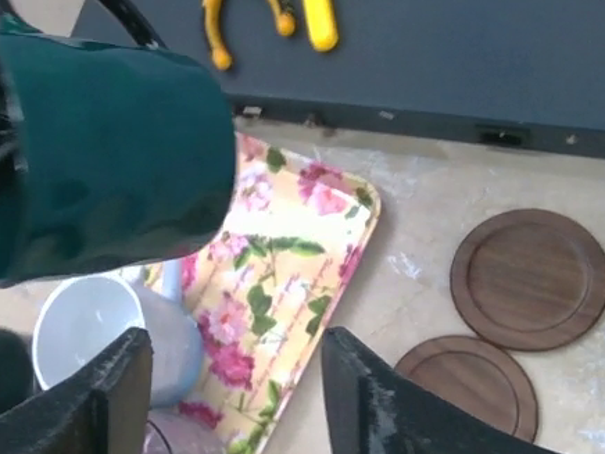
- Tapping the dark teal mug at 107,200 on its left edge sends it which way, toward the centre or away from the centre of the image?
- Toward the centre
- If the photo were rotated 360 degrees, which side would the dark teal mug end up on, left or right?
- Left
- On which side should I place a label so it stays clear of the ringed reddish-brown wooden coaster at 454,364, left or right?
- Left
